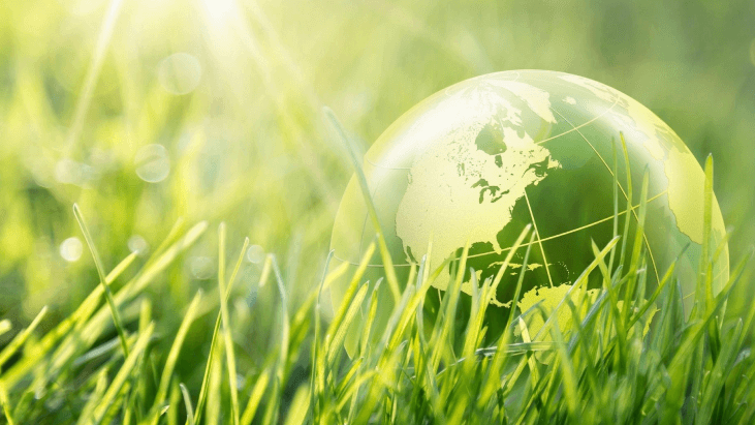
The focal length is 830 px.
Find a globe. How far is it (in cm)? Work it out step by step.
Position in the image: (523, 185)
Edges: (346, 191), (715, 198)
Size in the image = sqrt((715 - 346)^2 + (198 - 191)^2) = 369 px
Physical size ≈ 7.4 cm
Depth = focal length * physical size / size in the image = 830 * 7.4 / 369 = 16.6 cm
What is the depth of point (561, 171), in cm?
16.4
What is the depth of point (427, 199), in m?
0.165
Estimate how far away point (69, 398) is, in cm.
14.0
